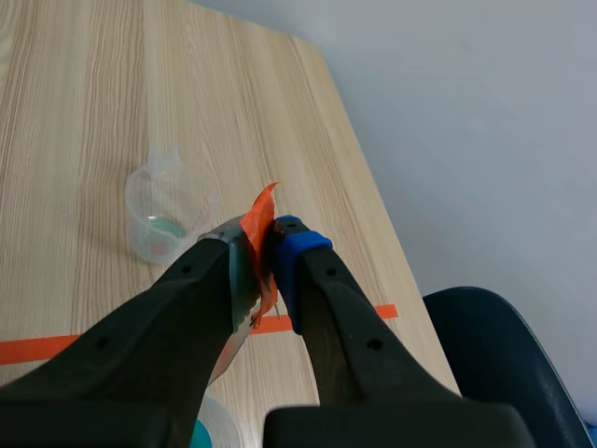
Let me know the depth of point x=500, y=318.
Approximately 551 mm

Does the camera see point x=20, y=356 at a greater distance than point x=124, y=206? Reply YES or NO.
NO

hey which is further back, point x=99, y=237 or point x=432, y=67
Point x=432, y=67

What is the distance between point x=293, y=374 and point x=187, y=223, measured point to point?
Approximately 225 mm

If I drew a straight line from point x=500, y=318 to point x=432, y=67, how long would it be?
Approximately 565 mm

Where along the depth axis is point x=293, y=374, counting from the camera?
Approximately 422 mm

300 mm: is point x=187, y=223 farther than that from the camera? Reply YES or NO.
YES

